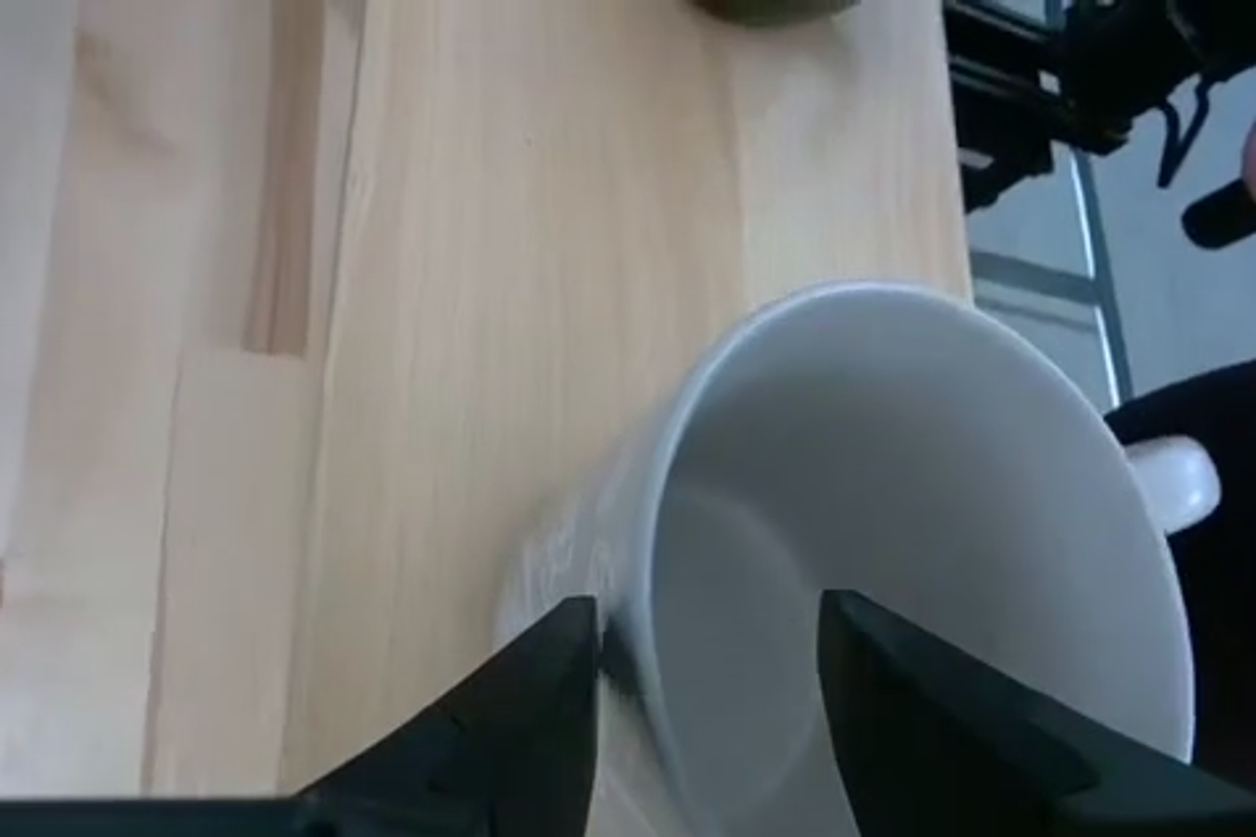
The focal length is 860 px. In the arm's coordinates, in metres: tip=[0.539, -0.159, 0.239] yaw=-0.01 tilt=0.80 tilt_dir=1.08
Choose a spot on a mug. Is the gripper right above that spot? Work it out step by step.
Mug: pixel (872, 456)
Going straight down, the gripper lands at: (386, 730)
Gap right in the image ≈ 0.052 m
Gap up in the image ≈ 0.040 m
Image right, in the arm's axes = (cos(yaw), sin(yaw)) = (cos(-0.01), sin(-0.01)) = (1.000, -0.010)
Image up, in the arm's axes = (-sin(yaw), cos(yaw)) = (0.010, 1.000)
Move = gap right × image right + gap up × image up = 0.052 × (1.000, -0.010) + 0.040 × (0.010, 1.000) = (0.052, 0.039) m
New position = tip + move = (0.539, -0.159) + (0.052, 0.039) = (0.591, -0.120) m
Length of the move = √(0.052² + 0.039²) = 0.065 m
Lined up (within 0.02 m)? 0.065 ≥ 0.02, so no
